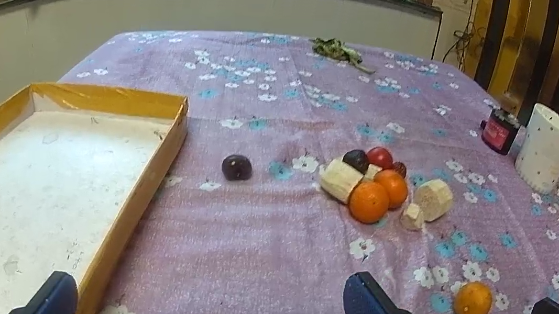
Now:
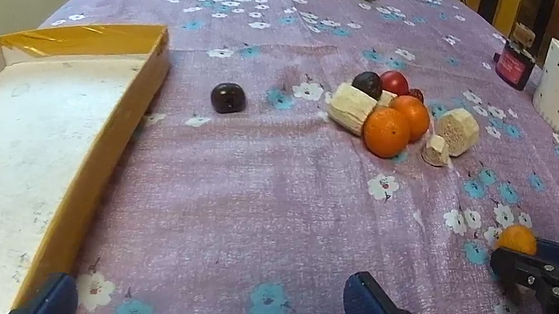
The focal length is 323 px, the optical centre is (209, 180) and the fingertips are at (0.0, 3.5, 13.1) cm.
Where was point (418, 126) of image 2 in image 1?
[397, 196]
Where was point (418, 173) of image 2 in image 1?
[394, 236]
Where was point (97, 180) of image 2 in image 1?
[127, 230]
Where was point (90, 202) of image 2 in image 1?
[120, 248]
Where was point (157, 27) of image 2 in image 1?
[179, 98]
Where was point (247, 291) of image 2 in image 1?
out of view
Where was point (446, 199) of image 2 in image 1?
[417, 258]
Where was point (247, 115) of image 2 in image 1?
[252, 183]
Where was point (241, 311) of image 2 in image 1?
out of view
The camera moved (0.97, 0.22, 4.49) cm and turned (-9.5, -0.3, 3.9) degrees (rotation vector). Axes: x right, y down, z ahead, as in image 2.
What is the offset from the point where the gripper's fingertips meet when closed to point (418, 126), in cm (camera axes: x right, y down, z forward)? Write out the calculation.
Same point in image 1: (397, 196)
Lens distortion: too large to triangulate
Depth ≈ 20.2 cm
Right of the camera ≈ 15.6 cm
Down from the camera ≈ -4.1 cm
From the fingertips = (right, down, depth) - fingertips = (15.6, -4.1, 20.2) - (0.0, 3.5, 13.1) = (15.6, -7.6, 7.1) cm
Between the fingers? no
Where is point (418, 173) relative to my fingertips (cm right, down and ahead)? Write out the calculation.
Same point in image 1: (394, 236)
Lens distortion: too large to triangulate
Depth ≈ 19.7 cm
Right of the camera ≈ 15.1 cm
Down from the camera ≈ -0.5 cm
From the fingertips = (right, down, depth) - fingertips = (15.1, -0.5, 19.7) - (0.0, 3.5, 13.1) = (15.1, -4.0, 6.6) cm
Between the fingers? no
